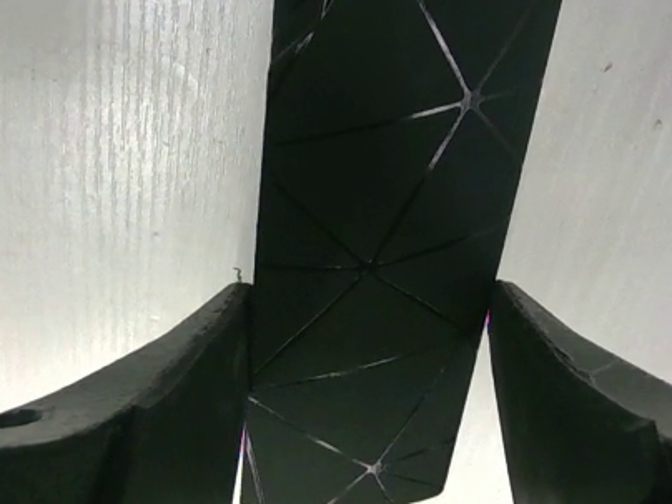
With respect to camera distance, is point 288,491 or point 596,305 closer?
point 288,491

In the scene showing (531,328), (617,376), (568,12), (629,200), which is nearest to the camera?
(617,376)

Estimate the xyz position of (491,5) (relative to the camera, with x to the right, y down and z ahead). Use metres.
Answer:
(0.029, -0.045, 0.115)

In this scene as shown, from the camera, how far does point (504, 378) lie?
12.3cm

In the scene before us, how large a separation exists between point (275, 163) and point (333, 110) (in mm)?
16

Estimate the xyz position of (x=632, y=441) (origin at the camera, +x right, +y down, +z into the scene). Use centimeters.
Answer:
(2.9, 1.9, 6.3)

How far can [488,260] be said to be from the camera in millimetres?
136

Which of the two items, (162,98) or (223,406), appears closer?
(223,406)

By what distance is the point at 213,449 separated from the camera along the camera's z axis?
0.348 feet

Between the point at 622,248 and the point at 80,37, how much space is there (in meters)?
0.15

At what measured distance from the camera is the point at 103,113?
156 millimetres

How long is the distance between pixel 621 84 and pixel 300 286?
9.2 centimetres

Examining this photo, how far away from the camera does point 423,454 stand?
6.19 inches

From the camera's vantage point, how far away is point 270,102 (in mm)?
124

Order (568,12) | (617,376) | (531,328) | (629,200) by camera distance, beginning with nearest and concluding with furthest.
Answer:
1. (617,376)
2. (531,328)
3. (568,12)
4. (629,200)

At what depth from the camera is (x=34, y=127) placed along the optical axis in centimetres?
15.8

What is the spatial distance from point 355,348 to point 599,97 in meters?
0.09

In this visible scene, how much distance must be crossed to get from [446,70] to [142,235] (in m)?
0.09

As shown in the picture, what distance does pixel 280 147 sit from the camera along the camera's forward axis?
12.7cm

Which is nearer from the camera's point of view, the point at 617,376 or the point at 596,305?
the point at 617,376

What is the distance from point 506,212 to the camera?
0.435 ft

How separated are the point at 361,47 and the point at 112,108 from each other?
0.07m

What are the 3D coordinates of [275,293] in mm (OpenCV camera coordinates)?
(-12, 9, 138)
